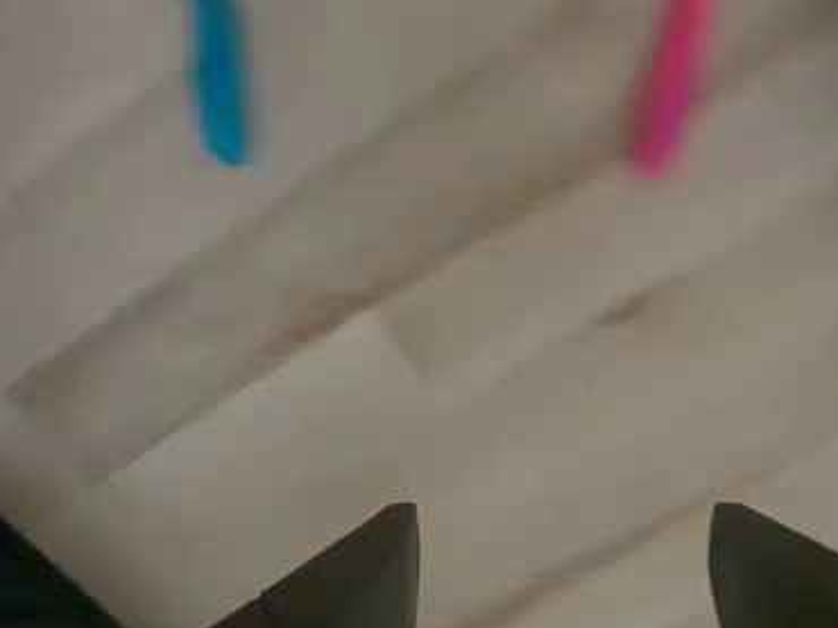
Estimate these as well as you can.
> Which edge should a side-to-side scan start from, left or right, if the blue marker near x=218, y=78 is meant to come ahead of the red marker near x=671, y=91?
A: right
B: left
B: left
> If the image is split into two equal columns numbered 0 and 1 from the left, which holds the red marker near x=671, y=91, column 1 or column 0?
A: column 1
B: column 0
A: column 1
